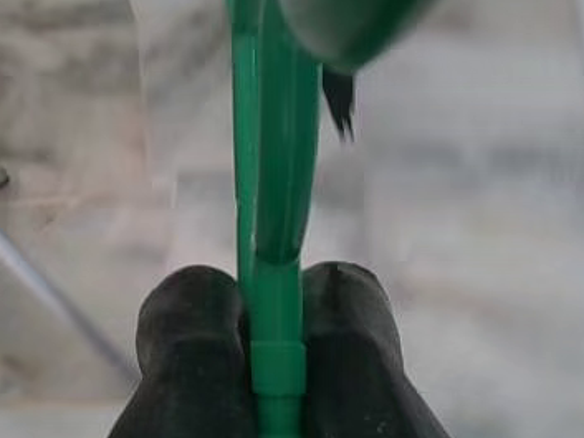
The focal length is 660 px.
Input: For this image, determine the depth of the surface at column 63, row 362. Answer in mm. Just the number.
Output: 835
Input: Of the surface at column 392, row 377 and the surface at column 45, row 91, which is a longer way from the camera?
Output: surface at column 45, row 91
Input: How far away does the surface at column 576, row 354 sit from the point where this was shot (mm)? Just the number.
Output: 778
Input: Camera distance of the surface at column 447, row 50 (mm)? Just the number.
Output: 982
Input: What's the camera's distance to the surface at column 573, row 161 (mm)? Just the number.
Output: 891
Input: distance camera the surface at column 153, row 126
Answer in mm. Just the number.
Output: 997
